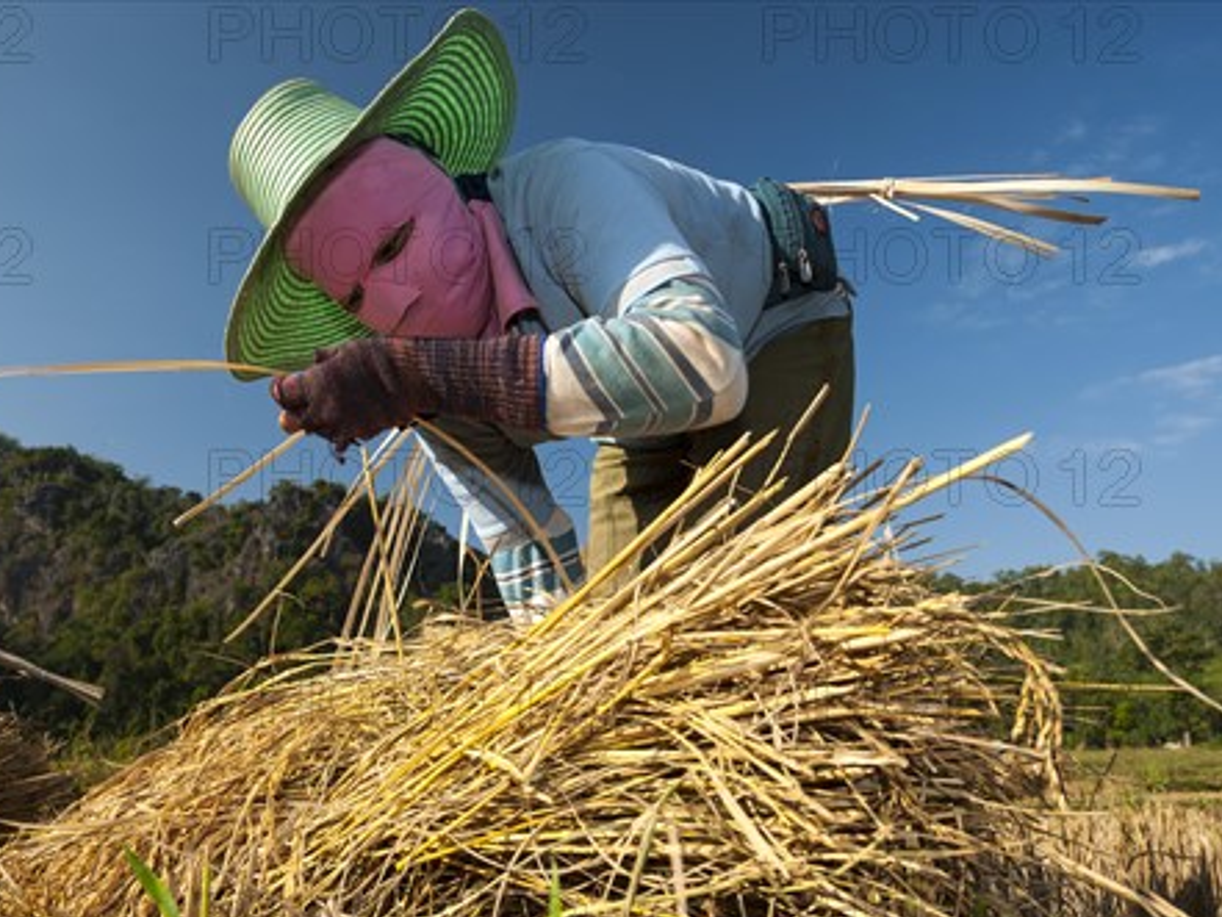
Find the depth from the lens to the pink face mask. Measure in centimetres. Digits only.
127.4
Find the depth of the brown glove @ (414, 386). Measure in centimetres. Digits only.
114.4
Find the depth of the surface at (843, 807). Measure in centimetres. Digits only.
84.2
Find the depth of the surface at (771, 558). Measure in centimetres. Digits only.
90.2
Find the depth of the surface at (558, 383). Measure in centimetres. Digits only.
112.4
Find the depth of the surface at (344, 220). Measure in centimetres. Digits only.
126.1
